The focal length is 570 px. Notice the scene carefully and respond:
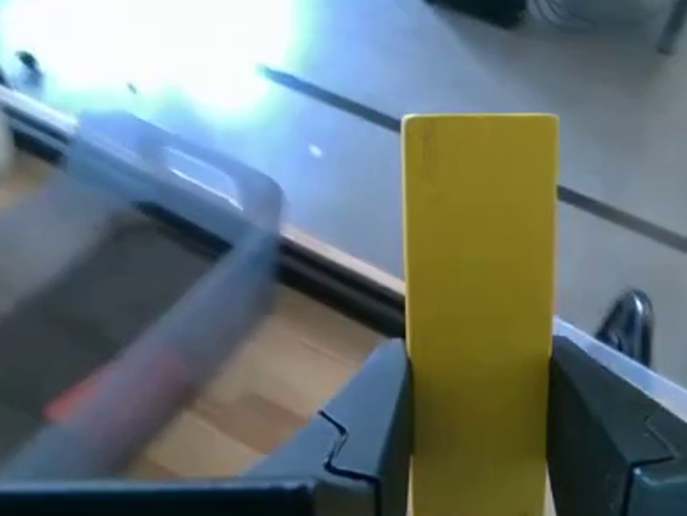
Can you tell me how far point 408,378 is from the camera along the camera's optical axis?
8.8 cm

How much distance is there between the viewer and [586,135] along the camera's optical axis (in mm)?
2191

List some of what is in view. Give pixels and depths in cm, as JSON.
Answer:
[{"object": "yellow bar", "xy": [479, 301], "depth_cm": 9.1}]

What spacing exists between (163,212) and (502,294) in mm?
339

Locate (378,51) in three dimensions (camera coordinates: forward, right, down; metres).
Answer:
(2.514, 0.161, -0.911)

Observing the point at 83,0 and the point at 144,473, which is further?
the point at 83,0

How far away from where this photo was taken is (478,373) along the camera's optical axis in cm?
9.2

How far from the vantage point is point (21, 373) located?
0.325 m

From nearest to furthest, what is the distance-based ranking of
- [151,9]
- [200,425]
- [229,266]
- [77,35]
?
1. [229,266]
2. [200,425]
3. [77,35]
4. [151,9]

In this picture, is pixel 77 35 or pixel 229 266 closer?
pixel 229 266

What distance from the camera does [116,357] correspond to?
1.093ft

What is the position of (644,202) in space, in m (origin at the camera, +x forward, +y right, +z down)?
(1.916, 1.079, -0.202)

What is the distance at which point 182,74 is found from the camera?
90.69 inches

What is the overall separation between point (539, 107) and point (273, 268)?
225.3 cm

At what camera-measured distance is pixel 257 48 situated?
248.0cm

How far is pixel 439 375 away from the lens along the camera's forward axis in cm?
9.4

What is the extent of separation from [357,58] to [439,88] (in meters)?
0.392

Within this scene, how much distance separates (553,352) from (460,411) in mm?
19
